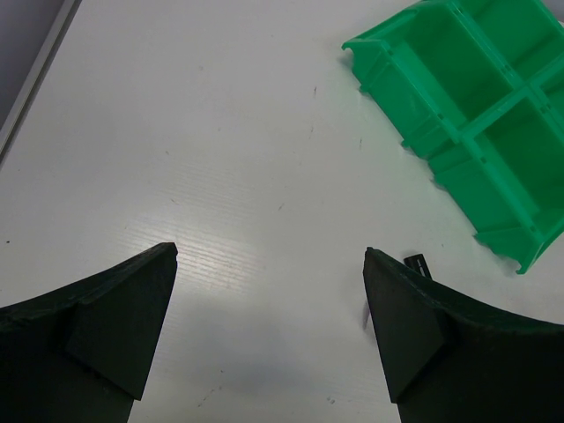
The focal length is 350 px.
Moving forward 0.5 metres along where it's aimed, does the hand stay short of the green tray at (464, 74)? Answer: no
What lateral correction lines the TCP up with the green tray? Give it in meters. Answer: 0.233 metres right
